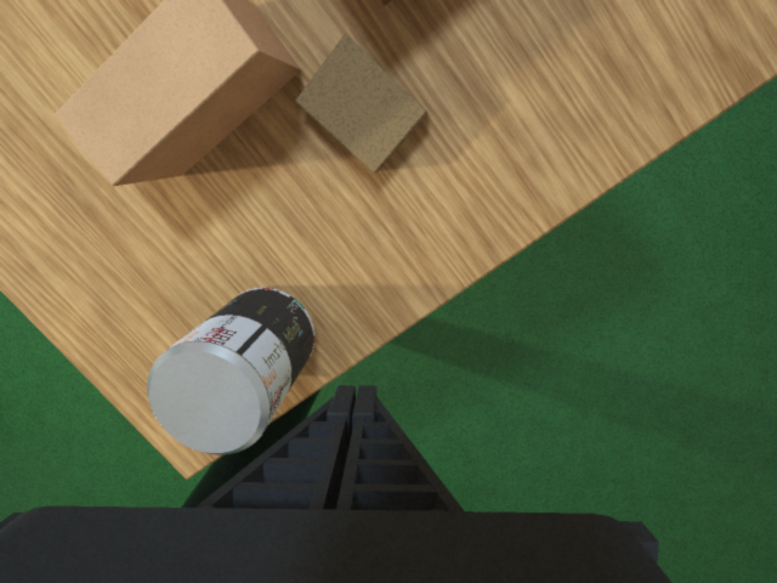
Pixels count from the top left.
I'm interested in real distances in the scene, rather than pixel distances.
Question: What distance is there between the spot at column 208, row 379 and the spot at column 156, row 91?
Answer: 15.8 cm

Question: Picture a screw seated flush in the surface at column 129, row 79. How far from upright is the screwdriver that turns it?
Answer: 0°

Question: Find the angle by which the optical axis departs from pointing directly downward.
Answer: 19°

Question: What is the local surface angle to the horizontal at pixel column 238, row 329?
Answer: 90°

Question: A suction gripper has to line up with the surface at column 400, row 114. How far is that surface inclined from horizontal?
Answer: 0°

